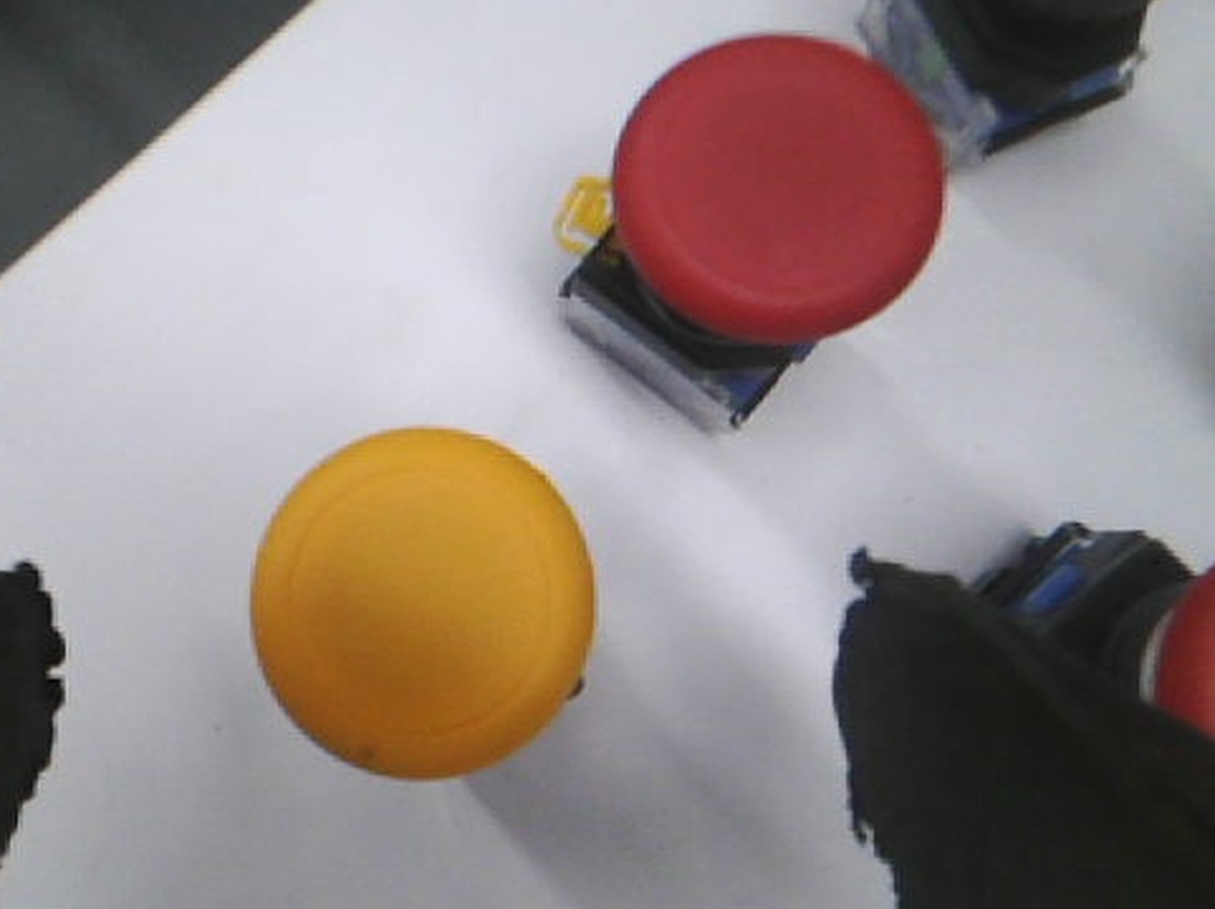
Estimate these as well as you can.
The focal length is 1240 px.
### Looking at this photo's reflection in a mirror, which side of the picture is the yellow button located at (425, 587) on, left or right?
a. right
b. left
a

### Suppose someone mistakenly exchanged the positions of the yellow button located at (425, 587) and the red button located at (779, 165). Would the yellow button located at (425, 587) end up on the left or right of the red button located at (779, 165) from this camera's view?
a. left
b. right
b

